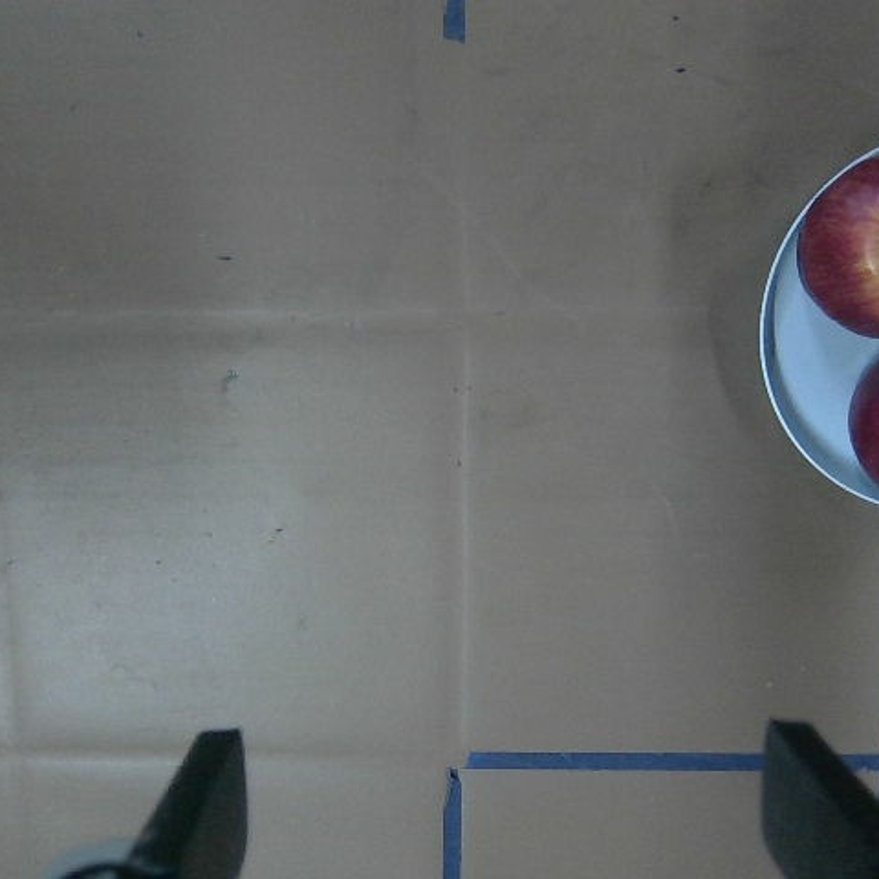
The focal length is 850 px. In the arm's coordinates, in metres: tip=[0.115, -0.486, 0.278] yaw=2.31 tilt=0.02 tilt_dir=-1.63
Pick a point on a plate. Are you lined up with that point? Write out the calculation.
Plate: pixel (799, 385)
Where the gripper would land: (473, 508)
Offset right in the image ≈ 0.158 m
Offset up in the image ≈ 0.060 m
Image right, in the arm's axes = (cos(yaw), sin(yaw)) = (cos(2.31), sin(2.31)) = (-0.674, 0.739)
Image up, in the arm's axes = (-sin(yaw), cos(yaw)) = (-0.739, -0.674)
Move = offset right × image right + offset up × image up = 0.158 × (-0.674, 0.739) + 0.060 × (-0.739, -0.674) = (-0.151, 0.076) m
Target = tip + move = (0.115, -0.486) + (-0.151, 0.076) = (-0.036, -0.410) m
Length of the move = √((-0.151)² + 0.076²) = 0.169 m
Lined up (within 0.02 m)? 0.169 ≥ 0.02, so no
